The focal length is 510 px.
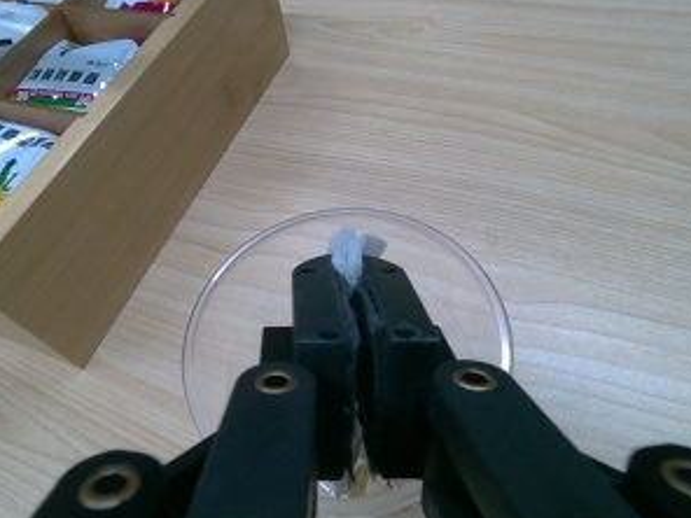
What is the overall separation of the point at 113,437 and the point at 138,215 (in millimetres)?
96

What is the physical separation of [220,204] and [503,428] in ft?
0.721

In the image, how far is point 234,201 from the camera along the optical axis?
0.260 m

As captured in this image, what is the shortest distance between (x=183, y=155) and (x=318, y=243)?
0.080 m

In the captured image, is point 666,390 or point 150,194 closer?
point 666,390

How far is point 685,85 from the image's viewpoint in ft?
0.892

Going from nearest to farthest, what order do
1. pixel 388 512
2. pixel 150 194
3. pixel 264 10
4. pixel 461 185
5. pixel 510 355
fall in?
1. pixel 388 512
2. pixel 510 355
3. pixel 150 194
4. pixel 461 185
5. pixel 264 10

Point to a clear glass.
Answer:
(250, 299)

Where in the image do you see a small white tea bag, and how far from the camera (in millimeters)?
(351, 253), 112 millimeters

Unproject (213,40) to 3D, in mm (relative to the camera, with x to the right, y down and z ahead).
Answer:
(-65, -108, 245)

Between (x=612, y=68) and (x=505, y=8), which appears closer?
(x=612, y=68)

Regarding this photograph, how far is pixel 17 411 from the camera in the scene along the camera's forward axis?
20.5cm

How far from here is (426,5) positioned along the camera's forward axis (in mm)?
338

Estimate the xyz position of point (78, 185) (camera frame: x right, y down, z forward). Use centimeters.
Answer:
(-10.3, -2.8, 18.8)

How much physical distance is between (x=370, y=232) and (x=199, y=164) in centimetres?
9.7

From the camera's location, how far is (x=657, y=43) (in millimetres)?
292

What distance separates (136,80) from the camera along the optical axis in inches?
8.01

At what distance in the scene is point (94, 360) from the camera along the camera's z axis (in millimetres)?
216

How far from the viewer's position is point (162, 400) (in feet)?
0.667
